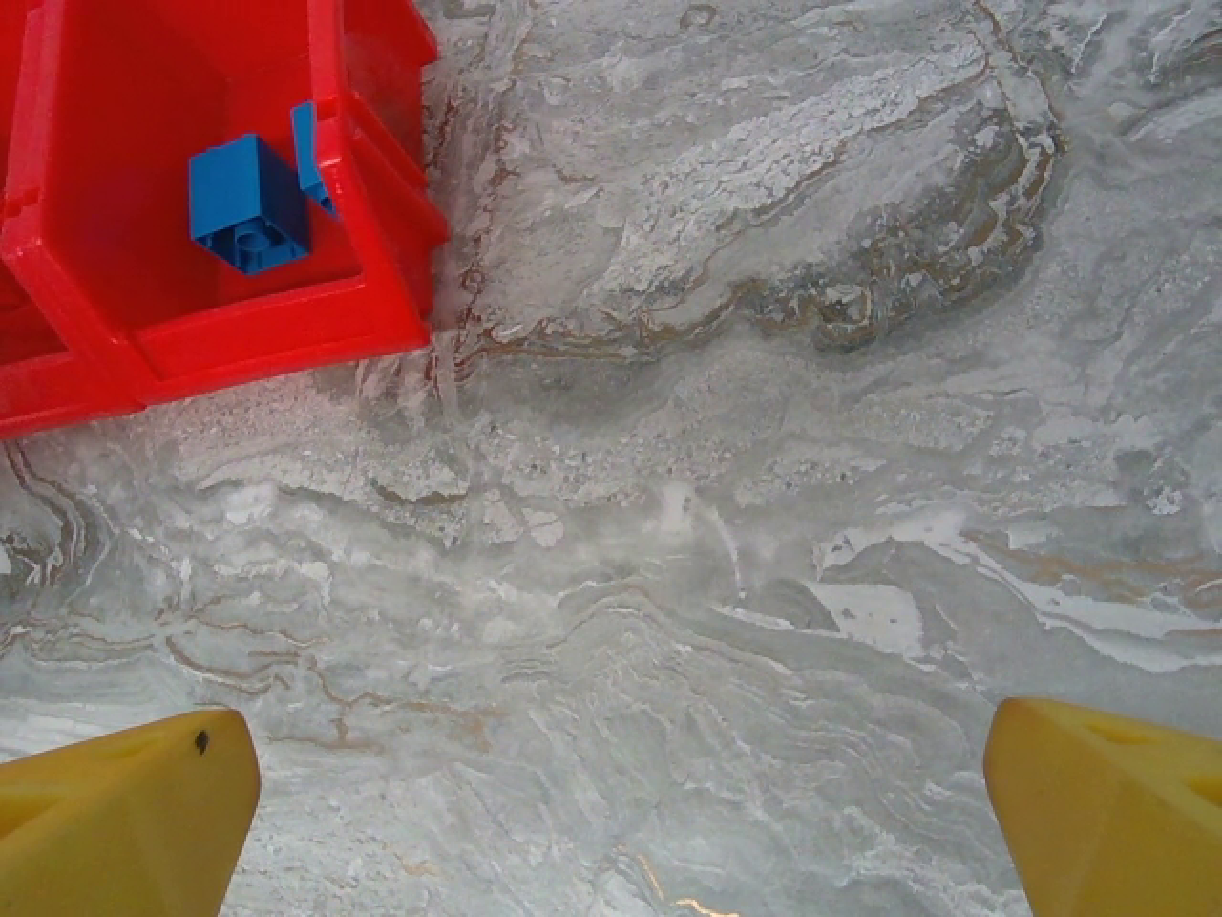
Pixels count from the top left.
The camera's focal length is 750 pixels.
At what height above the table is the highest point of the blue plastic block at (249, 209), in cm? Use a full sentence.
Measured up from the table, the highest point of the blue plastic block at (249, 209) is at 3.7 cm.
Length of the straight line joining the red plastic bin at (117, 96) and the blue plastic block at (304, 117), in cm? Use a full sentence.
The distance from the red plastic bin at (117, 96) to the blue plastic block at (304, 117) is 7.0 cm.
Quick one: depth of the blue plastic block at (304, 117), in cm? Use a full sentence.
The blue plastic block at (304, 117) appears at a camera distance of 28.3 cm.
